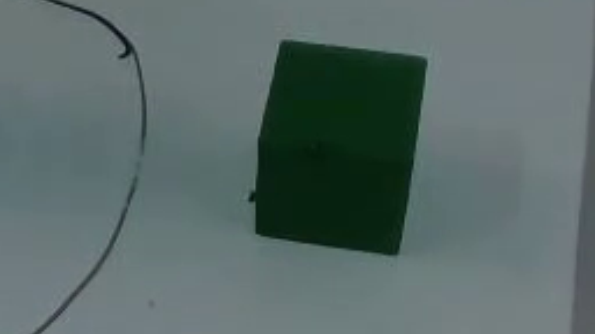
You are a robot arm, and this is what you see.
1. the green cube at (338,140) how wide
For the green cube at (338,140), the width is 4.7 cm.
2. How far into the scene is the green cube at (338,140), counting from the camera?
In camera coordinates, the green cube at (338,140) has a depth of 44.5 cm.
3. real length of the green cube at (338,140)?
The longest visible dimension of the green cube at (338,140) is 6.6 cm.
